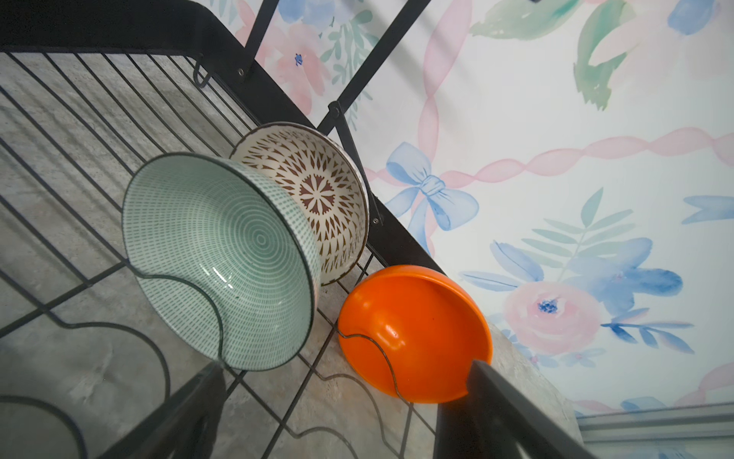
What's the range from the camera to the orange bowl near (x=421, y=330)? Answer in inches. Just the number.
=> 8.2
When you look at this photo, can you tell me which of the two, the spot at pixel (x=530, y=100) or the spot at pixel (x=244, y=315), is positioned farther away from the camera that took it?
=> spot at pixel (x=530, y=100)
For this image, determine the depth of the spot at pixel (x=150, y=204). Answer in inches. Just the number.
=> 5.3
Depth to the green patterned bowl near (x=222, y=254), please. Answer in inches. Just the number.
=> 6.4
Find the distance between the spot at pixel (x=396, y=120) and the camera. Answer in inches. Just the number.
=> 13.2
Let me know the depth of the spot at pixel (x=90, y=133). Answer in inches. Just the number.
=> 6.8
